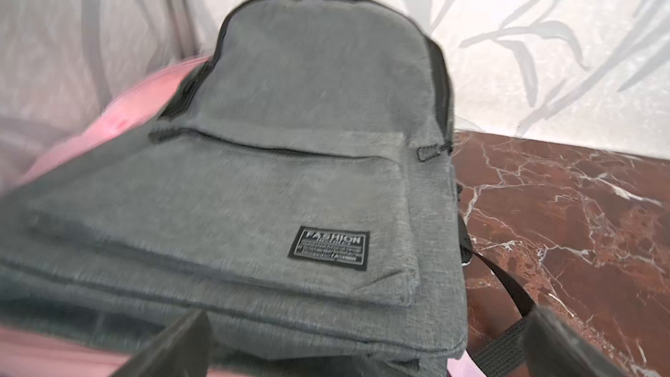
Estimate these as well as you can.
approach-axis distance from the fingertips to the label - 92 mm
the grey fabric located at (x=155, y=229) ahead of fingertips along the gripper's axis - 84 mm
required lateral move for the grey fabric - left
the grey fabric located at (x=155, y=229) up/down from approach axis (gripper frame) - down: 39 mm
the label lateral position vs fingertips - left: 22 mm
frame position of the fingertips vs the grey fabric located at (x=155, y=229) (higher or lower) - lower
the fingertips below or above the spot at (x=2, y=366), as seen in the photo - above
